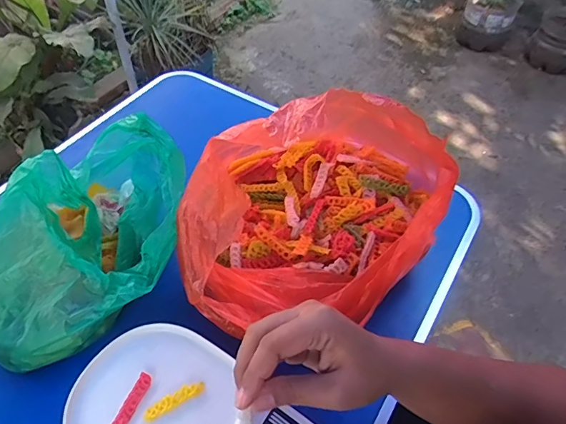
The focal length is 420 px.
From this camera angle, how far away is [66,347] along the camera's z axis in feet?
1.408

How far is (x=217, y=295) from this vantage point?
0.453m

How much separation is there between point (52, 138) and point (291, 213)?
1196 millimetres

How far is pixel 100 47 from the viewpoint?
6.001ft

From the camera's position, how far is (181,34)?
153.7cm

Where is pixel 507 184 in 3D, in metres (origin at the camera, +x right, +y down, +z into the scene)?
(0.779, -0.096, 1.528)

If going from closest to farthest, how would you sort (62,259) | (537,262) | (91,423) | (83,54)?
(91,423) → (62,259) → (83,54) → (537,262)

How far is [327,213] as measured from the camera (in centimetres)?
50.8

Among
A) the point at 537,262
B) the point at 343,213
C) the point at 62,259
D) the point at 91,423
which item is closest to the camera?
the point at 91,423

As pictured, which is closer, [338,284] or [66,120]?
[338,284]

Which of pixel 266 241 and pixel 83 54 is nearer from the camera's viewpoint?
pixel 266 241

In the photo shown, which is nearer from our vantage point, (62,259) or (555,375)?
(555,375)

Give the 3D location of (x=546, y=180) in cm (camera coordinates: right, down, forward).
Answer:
(92.1, -10.9, 154.9)

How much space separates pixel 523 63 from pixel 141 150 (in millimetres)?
1990

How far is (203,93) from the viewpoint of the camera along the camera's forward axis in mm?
780

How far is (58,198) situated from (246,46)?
72.46 inches

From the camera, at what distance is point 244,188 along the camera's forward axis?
555 mm

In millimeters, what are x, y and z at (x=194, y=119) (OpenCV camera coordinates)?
(-174, -181, 819)

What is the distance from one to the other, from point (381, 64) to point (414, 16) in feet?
1.331

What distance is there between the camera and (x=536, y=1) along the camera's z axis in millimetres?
2388

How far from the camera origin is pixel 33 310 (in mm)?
431

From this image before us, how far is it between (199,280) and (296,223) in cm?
13.3

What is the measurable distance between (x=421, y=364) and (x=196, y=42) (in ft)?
5.074
